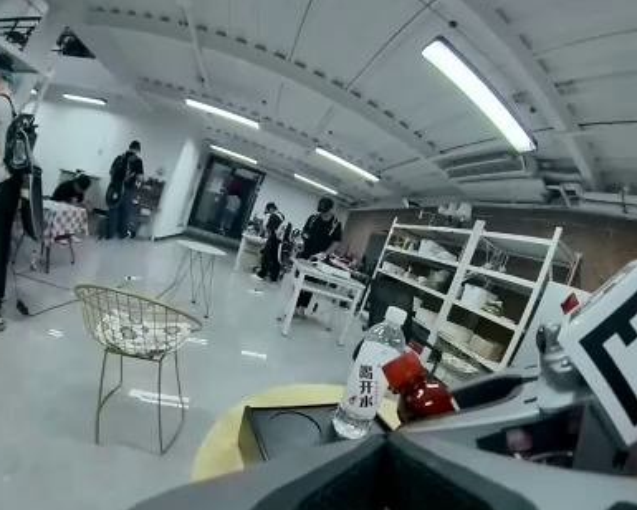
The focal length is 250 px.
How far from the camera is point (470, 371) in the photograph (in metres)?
1.904

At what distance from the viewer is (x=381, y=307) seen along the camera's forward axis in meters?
1.717

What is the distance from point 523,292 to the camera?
2.231m

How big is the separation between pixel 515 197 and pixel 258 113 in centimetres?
445.7

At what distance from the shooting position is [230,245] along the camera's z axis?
6011 millimetres

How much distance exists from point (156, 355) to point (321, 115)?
392.2cm

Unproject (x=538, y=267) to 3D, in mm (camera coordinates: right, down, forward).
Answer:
(2540, 29, 2245)

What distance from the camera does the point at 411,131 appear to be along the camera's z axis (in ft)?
10.548

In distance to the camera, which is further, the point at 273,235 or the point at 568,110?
the point at 273,235

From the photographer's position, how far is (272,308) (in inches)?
139.07

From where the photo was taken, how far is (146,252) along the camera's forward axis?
427.7 centimetres

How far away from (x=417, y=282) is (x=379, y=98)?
8.055 feet

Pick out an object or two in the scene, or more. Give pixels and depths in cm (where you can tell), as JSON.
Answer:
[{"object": "clear water bottle", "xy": [369, 375]}, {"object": "small brown bottle", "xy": [411, 386], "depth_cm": 16.0}]

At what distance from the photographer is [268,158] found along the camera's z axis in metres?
5.898

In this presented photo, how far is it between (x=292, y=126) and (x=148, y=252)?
11.067 ft

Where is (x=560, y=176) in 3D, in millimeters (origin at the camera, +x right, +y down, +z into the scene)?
(2481, -1008, 1933)

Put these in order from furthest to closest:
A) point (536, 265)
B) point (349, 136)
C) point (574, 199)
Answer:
1. point (349, 136)
2. point (536, 265)
3. point (574, 199)

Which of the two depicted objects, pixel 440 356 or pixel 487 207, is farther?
pixel 487 207
